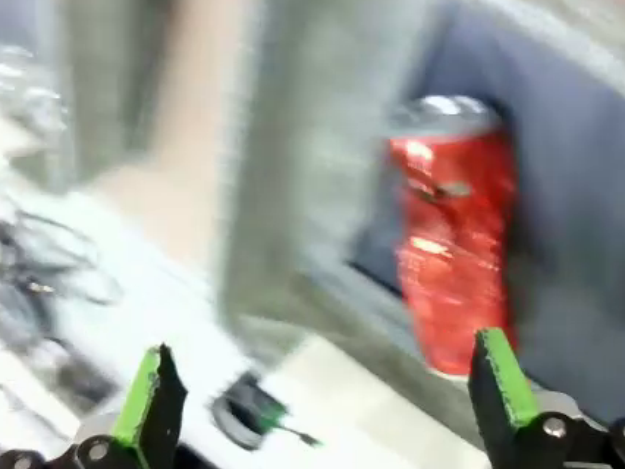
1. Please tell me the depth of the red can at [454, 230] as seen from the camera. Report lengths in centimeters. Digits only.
22.7
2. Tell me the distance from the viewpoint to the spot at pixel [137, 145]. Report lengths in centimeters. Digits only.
35.5
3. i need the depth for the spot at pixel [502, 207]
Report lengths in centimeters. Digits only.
22.6
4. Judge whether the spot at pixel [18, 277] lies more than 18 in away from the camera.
yes
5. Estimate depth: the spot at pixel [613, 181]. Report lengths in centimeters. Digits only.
21.9
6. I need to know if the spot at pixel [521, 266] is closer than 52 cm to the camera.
yes
